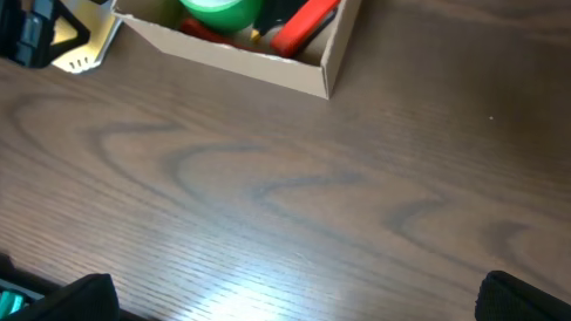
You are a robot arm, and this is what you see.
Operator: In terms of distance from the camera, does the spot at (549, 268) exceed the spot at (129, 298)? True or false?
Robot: false
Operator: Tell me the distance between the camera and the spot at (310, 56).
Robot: 394 mm
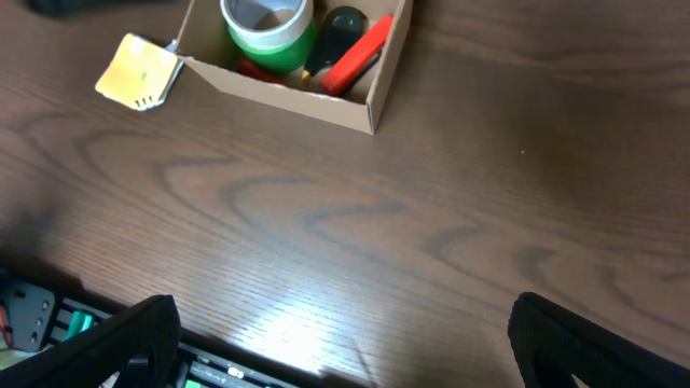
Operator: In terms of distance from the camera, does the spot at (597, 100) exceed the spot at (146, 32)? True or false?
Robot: false
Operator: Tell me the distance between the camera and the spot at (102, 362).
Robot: 68 mm
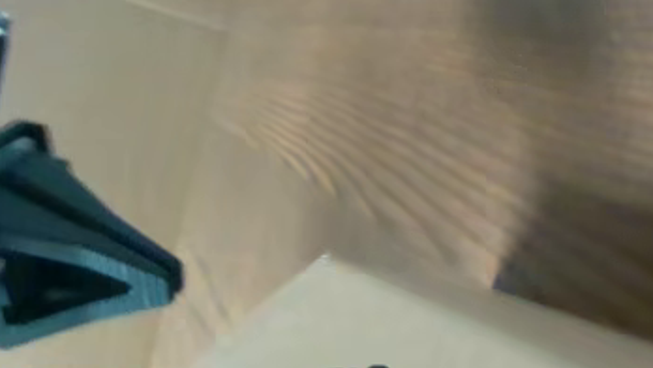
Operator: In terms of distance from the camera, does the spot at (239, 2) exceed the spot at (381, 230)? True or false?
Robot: true
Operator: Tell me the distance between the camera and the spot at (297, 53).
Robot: 628 mm
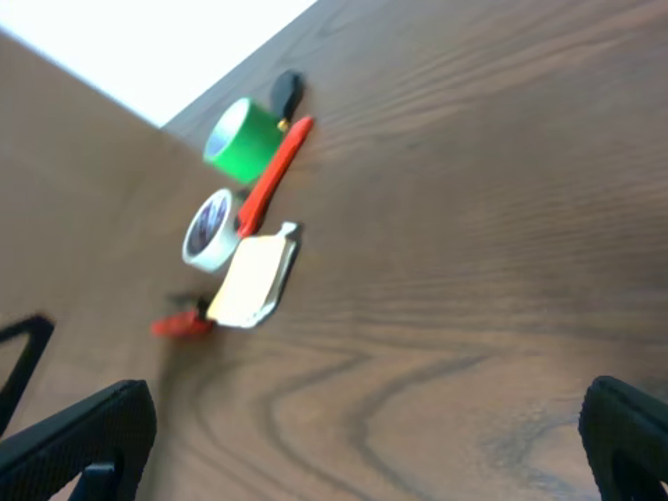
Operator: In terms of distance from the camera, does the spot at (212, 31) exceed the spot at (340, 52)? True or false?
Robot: true
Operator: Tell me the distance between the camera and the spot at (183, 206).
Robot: 674 mm
